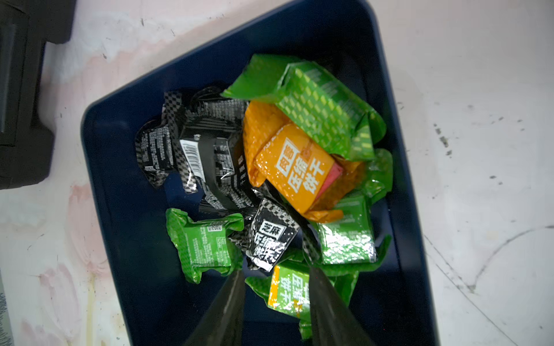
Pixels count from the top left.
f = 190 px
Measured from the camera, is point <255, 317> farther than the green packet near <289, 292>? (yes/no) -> yes
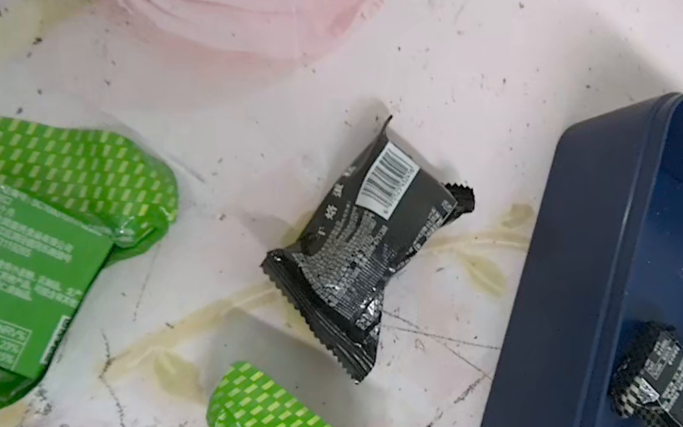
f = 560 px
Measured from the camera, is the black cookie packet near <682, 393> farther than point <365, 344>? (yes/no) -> yes
